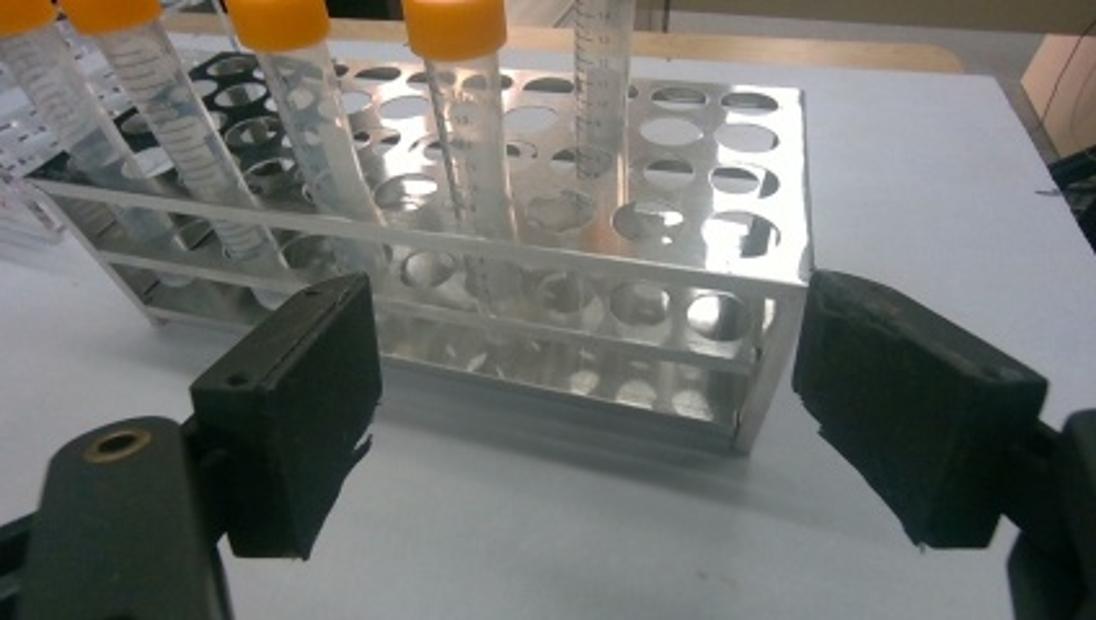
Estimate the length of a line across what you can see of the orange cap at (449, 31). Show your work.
Actual size ≈ 1.9 cm
Endpoints: (409, 31), (505, 31)
Apparent size = 505 − 409 = 96 px
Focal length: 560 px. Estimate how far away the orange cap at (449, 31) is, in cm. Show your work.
Depth = focal length × actual size ÷ apparent size = 560 × 1.9 ÷ 96 = 11.1 cm
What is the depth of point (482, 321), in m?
0.17
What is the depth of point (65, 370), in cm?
22.1
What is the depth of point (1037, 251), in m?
0.23
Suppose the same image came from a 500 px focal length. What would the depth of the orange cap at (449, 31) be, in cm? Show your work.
Depth = focal length × actual size ÷ apparent size = 500 × 1.9 ÷ 96 = 9.9 cm
